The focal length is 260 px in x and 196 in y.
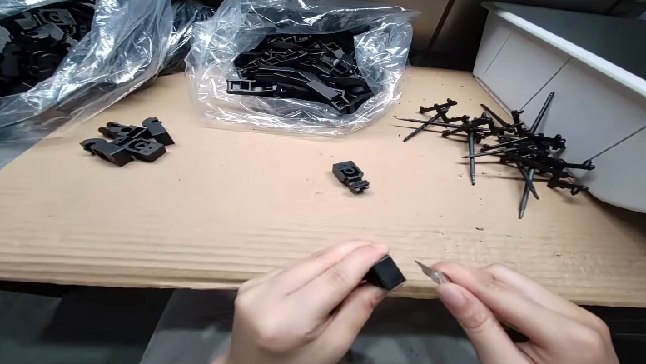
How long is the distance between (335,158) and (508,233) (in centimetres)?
16.7

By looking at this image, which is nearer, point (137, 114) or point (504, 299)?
point (504, 299)

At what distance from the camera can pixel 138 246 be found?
0.186m

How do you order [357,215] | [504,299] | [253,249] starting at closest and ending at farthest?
[504,299]
[253,249]
[357,215]

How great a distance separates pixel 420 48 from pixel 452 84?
16.4cm

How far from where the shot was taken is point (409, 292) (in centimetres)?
18.0

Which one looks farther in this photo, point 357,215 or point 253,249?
point 357,215

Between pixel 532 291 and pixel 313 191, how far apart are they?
16.0cm

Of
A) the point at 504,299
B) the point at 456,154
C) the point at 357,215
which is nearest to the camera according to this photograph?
the point at 504,299

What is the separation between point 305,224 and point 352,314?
0.272ft

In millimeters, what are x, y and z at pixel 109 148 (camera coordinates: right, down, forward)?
(-174, -38, 221)

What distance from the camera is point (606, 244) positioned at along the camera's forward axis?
0.214m

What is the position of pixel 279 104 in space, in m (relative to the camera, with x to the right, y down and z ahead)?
(-0.044, -0.106, 0.264)

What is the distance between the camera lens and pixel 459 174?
25.4 centimetres

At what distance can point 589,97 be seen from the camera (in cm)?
23.5

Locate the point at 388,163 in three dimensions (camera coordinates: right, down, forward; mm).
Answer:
(65, -26, 258)

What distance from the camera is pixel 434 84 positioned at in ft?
1.252

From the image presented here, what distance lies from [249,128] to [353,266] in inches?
8.44

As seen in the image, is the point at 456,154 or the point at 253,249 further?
the point at 456,154

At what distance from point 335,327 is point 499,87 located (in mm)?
426

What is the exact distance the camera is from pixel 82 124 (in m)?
0.255

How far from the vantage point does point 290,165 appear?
24.6 cm

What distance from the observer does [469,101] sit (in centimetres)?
35.5
